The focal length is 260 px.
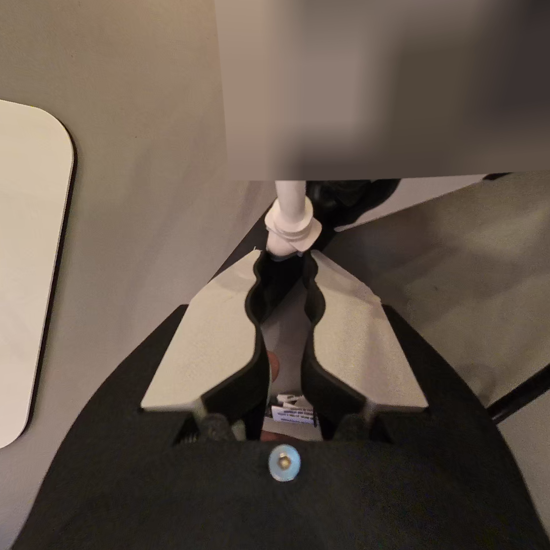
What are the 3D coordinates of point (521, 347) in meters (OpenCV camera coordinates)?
(0.156, 0.046, 0.159)

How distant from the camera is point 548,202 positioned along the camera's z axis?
0.508 ft

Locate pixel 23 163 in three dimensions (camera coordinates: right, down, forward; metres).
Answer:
(-0.160, -0.071, 0.177)

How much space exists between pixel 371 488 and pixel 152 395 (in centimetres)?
5.1

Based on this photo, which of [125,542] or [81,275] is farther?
[81,275]

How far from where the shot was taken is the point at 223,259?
173mm

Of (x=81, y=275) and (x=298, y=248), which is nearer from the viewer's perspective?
(x=298, y=248)

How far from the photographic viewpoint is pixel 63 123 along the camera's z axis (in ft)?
0.58

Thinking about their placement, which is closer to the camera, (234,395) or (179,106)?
(234,395)

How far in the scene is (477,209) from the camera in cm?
15.9

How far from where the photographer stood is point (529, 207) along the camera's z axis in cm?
15.6

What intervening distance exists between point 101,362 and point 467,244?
249 millimetres

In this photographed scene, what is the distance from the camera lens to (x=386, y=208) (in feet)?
0.36

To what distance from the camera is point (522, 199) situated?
156mm

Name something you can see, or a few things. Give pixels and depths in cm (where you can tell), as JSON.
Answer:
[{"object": "thin black cable", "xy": [543, 379]}, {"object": "label", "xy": [292, 410], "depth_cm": 17.0}, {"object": "white cord", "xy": [291, 202]}]

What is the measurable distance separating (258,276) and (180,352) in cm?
4.4

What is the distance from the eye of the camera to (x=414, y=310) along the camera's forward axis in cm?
16.4

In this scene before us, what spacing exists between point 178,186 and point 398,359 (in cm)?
16.1
